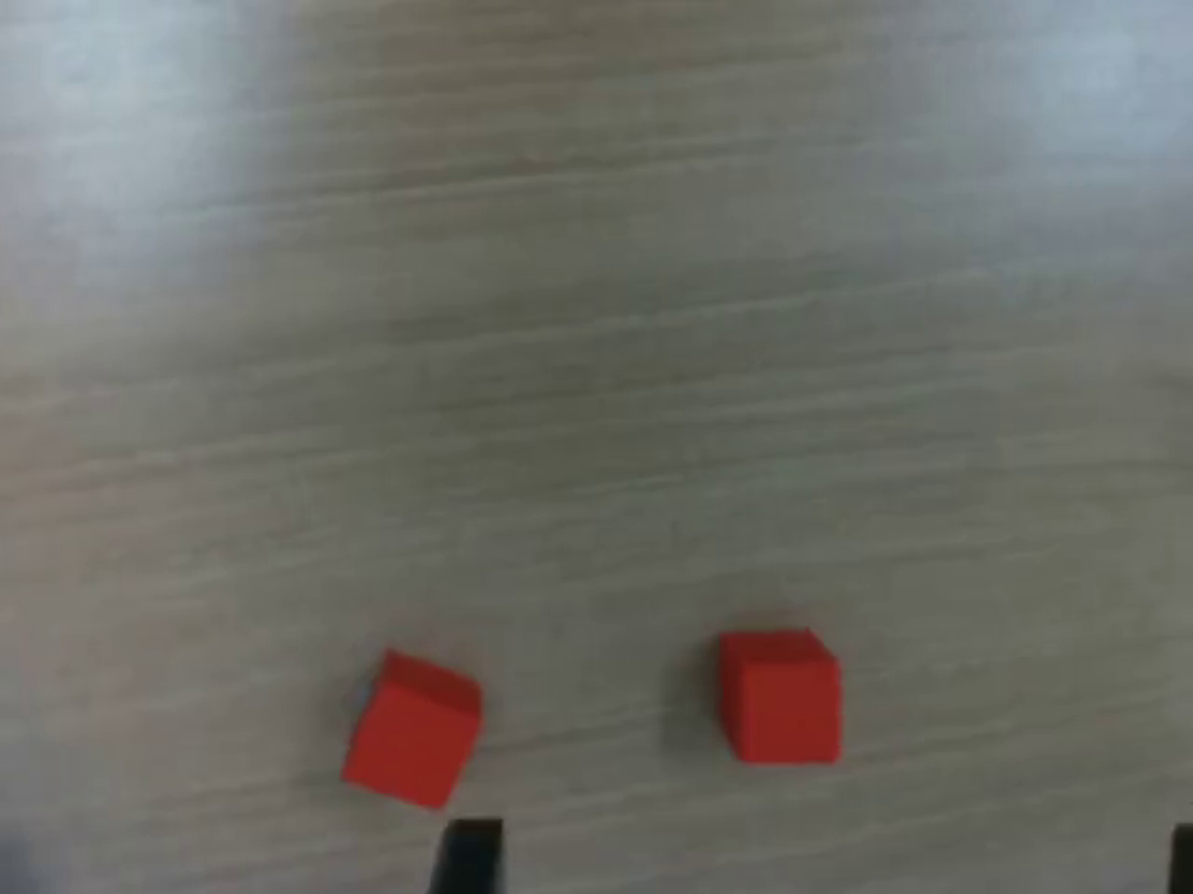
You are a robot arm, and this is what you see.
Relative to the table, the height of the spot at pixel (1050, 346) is 0 cm.
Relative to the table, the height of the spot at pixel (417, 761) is 3 cm.
